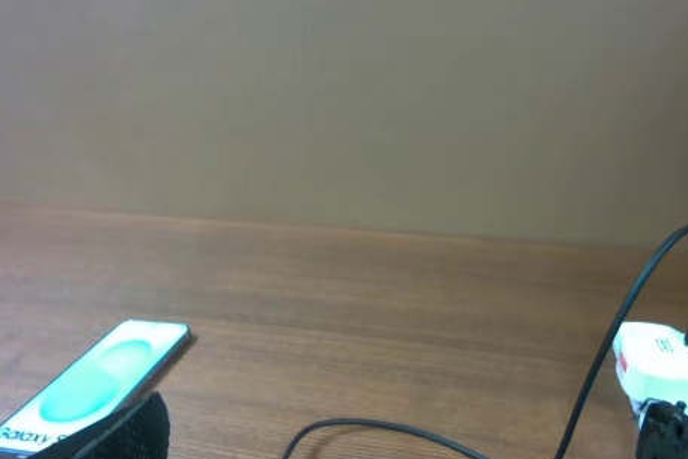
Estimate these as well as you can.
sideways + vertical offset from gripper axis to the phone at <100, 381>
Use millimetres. Go 232 mm left and 174 mm down.
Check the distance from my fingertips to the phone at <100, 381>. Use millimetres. 362 mm in a straight line.
